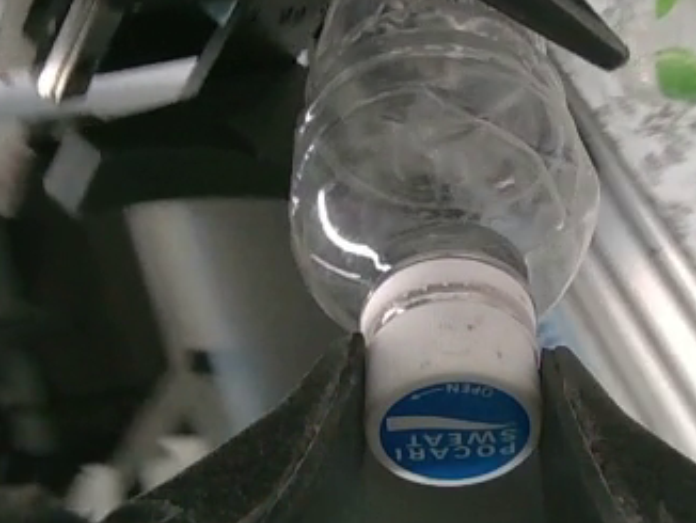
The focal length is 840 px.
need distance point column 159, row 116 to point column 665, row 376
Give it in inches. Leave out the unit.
13.4
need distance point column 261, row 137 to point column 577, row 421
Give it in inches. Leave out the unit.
5.5
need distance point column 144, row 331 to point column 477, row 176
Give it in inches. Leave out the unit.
37.4
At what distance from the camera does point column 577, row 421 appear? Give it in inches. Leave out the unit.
4.0
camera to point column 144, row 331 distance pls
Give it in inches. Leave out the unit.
42.0
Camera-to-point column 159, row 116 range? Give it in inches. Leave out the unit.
8.2
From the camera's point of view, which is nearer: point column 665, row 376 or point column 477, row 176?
point column 477, row 176
